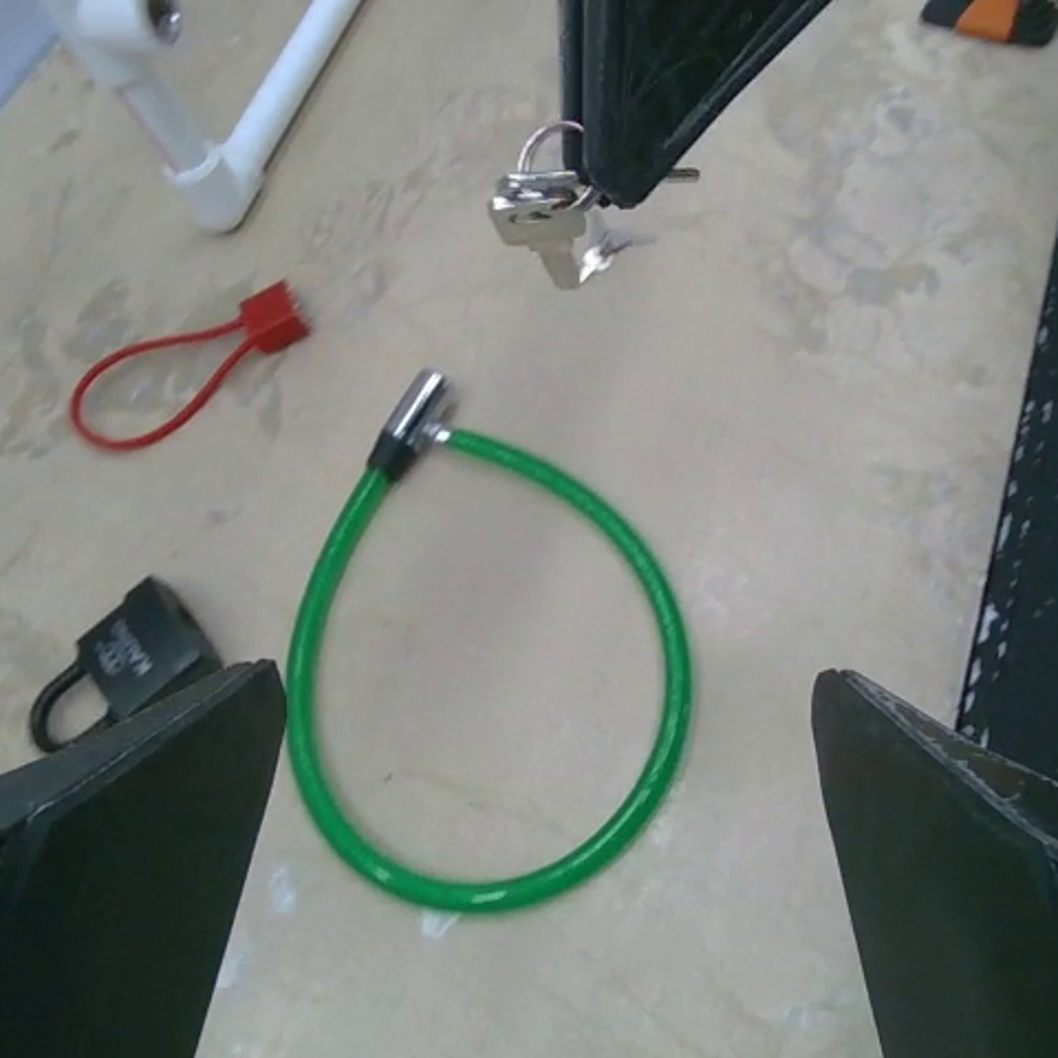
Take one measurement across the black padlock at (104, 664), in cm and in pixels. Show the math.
Real span ≈ 8.7 cm
Endpoints: (33, 702), (193, 618)
Apparent span = sqrt((193 - 33)^2 + (702 - 618)^2) = 181 px
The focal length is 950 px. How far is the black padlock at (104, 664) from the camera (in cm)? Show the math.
Distance from the camera = focal length * real span / apparent span = 950 * 8.7 / 181 = 45.7 cm
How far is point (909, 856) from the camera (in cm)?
10.6
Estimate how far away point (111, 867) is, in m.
0.095
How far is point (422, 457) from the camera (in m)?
0.487
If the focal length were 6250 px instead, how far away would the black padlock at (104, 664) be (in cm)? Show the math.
Distance from the camera = focal length * real span / apparent span = 6250 * 8.7 / 181 = 300.4 cm
